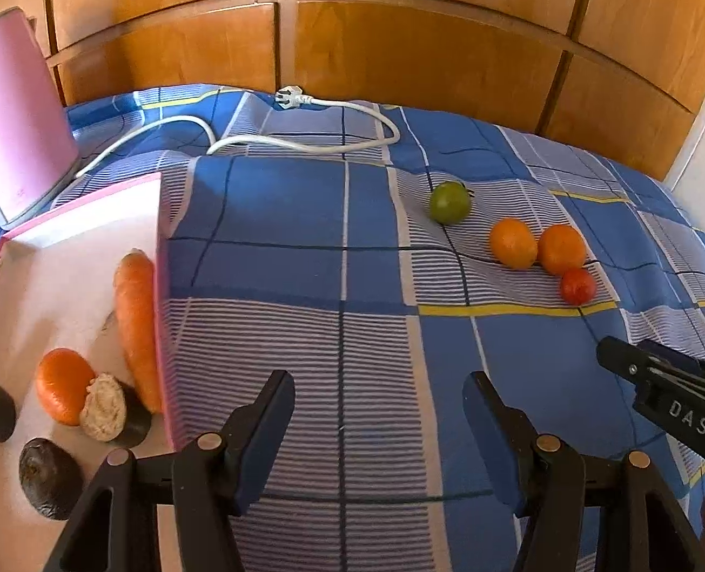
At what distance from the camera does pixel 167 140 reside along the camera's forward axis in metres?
0.287

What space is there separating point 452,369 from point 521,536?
0.319ft

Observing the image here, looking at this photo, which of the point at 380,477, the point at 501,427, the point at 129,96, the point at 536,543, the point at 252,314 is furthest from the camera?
the point at 129,96

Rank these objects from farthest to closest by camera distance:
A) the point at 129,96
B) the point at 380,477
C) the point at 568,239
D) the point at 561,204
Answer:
1. the point at 129,96
2. the point at 561,204
3. the point at 568,239
4. the point at 380,477

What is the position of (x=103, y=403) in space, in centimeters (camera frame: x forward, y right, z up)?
(11.1, -11.3, -5.2)

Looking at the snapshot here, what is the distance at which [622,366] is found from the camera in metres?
0.132

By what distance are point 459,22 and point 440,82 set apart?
0.091 metres

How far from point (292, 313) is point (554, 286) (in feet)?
0.606

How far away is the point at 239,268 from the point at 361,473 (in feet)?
0.461

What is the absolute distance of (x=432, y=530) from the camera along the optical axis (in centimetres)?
11.2

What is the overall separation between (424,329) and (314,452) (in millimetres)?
91

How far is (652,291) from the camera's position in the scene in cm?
21.5

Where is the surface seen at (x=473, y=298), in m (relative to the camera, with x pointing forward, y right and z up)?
(0.201, 0.076, -0.008)

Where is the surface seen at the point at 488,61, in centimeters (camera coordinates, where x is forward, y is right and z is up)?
(33.9, 17.3, 29.9)

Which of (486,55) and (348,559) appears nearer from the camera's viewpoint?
(348,559)

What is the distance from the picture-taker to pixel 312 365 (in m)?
0.165

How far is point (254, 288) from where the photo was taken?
0.635 feet

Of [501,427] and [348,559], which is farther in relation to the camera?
[348,559]

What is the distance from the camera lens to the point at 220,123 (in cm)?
33.0

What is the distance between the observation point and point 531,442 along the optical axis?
2.67 inches

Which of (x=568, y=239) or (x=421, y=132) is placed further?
(x=421, y=132)

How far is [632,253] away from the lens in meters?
0.246

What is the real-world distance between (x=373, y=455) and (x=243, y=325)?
9.7 cm
